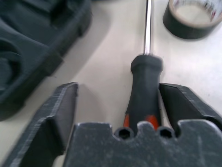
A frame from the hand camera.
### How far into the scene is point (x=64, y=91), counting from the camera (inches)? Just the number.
3.0

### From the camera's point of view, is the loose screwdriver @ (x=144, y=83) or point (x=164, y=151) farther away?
loose screwdriver @ (x=144, y=83)

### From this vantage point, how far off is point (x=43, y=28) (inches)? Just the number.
4.4

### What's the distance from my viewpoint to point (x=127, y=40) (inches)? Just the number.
4.9

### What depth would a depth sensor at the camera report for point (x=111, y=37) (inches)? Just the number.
5.0

